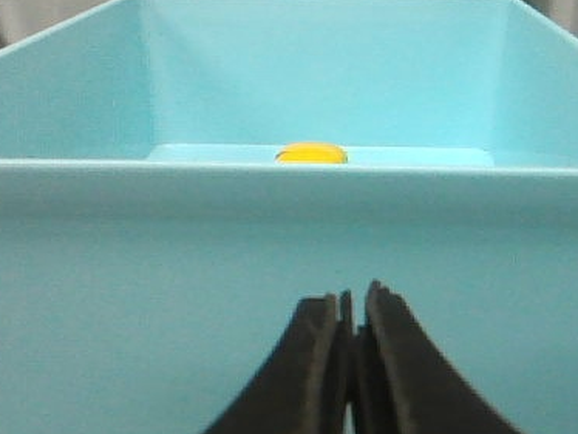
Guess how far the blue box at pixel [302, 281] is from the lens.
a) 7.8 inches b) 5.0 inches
a
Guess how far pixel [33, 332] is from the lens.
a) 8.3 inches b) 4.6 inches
a
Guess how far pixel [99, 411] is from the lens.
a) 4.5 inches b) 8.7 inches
b
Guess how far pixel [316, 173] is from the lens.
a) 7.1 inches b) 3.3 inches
a
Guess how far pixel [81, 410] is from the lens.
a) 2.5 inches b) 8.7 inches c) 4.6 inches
b
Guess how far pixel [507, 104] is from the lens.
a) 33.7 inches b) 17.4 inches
b
